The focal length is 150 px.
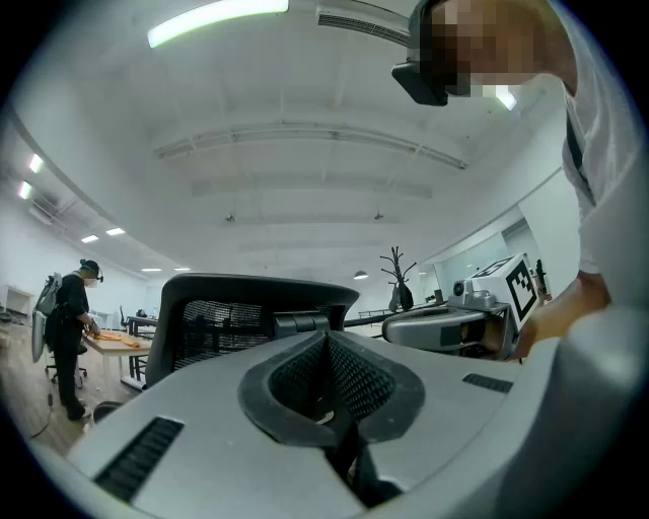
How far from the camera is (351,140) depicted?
2.621 meters

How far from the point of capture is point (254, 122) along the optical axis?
1.940m

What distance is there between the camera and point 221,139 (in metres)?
2.038
